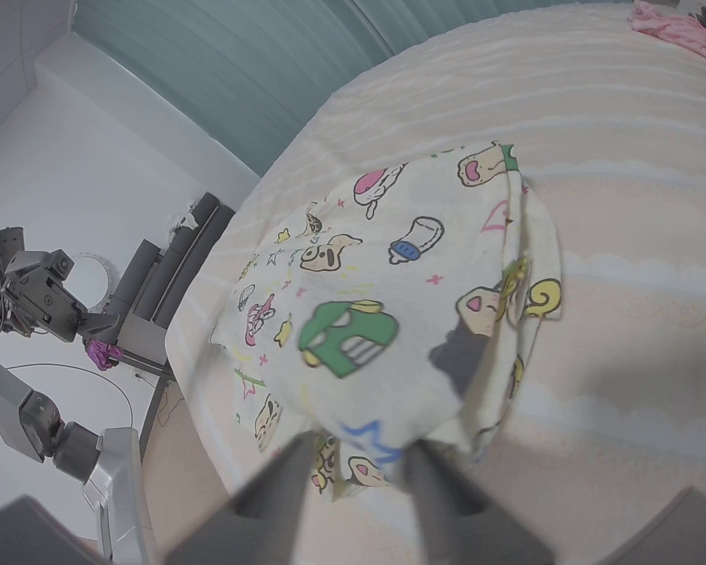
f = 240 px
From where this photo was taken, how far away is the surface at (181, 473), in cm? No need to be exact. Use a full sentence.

The distance between the lens and the surface at (181, 473) is 101 centimeters.

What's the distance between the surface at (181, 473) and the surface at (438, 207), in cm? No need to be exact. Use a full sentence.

The 3D distance between the surface at (181, 473) and the surface at (438, 207) comes to 188 centimeters.

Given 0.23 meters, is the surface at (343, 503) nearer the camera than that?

Yes.

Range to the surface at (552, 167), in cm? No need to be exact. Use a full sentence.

From the lens, the surface at (552, 167) is about 13 centimeters away.

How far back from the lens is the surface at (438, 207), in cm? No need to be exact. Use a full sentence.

In this image, the depth of the surface at (438, 207) is roughly 13 centimeters.

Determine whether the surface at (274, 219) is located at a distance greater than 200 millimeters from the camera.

Yes.

